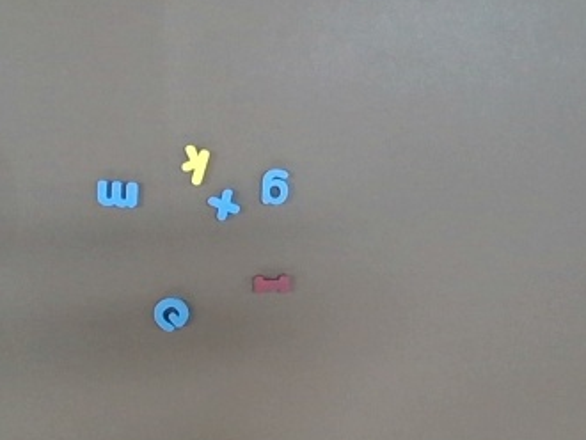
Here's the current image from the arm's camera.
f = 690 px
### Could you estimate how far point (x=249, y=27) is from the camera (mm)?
613 mm

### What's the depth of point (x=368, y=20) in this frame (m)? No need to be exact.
0.61 m

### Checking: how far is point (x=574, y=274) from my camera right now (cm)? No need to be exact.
64 cm

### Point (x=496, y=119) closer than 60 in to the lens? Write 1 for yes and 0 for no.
1

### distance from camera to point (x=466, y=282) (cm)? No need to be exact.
65 cm

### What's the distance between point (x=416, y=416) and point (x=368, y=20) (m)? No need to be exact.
0.38 m

